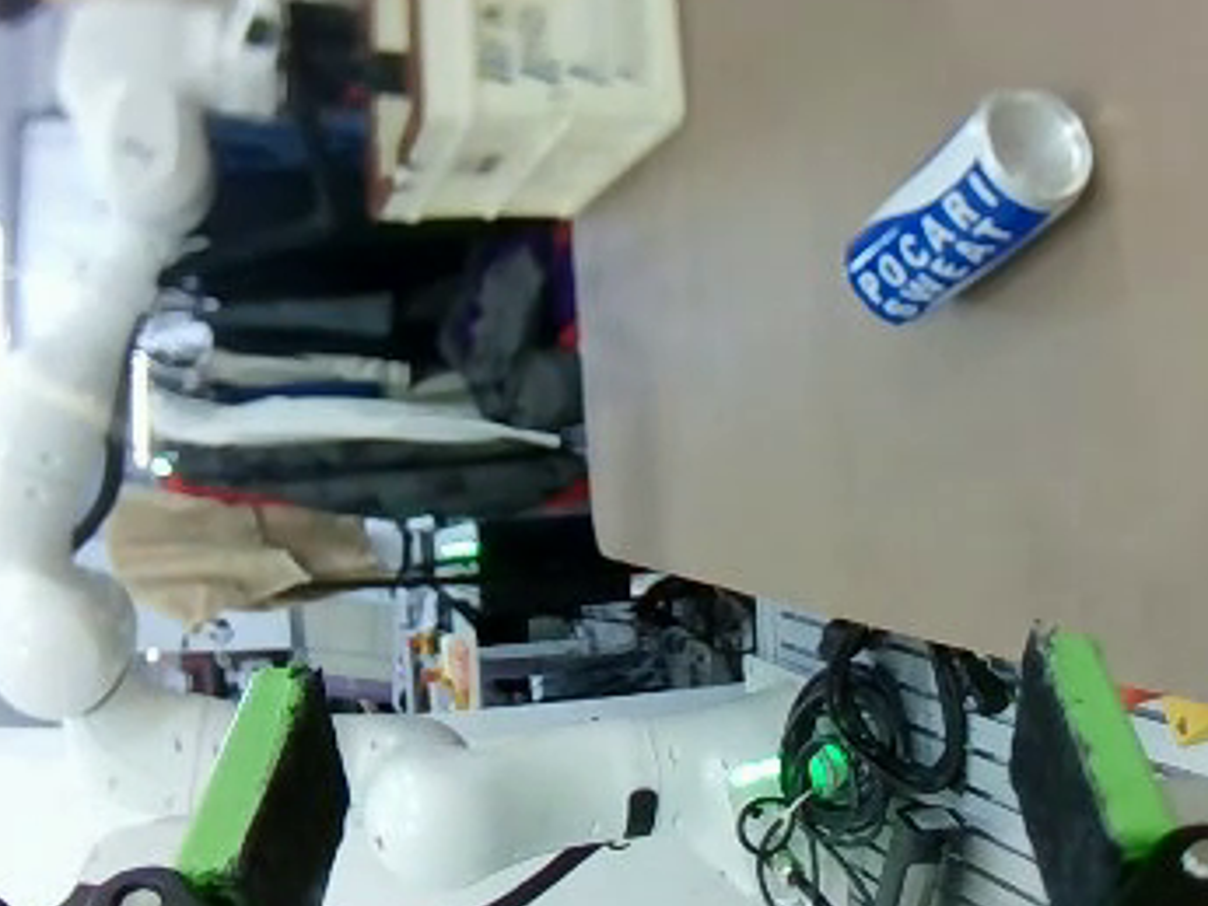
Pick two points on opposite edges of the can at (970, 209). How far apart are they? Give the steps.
Real span ≈ 5.1 cm
Edge pixels: (925, 164), (1015, 253)
Span in the image = sqrt((1015 - 925)^2 + (253 - 164)^2) = 127 px
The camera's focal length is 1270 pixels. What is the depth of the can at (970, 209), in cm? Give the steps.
Depth = focal length * real span / span in the image = 1270 * 5.1 / 127 = 51.0 cm
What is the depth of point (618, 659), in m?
3.137
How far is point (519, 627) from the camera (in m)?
3.114
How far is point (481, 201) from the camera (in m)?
1.209
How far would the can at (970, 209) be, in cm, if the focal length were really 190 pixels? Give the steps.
Depth = focal length * real span / span in the image = 190 * 5.1 / 127 = 7.6 cm
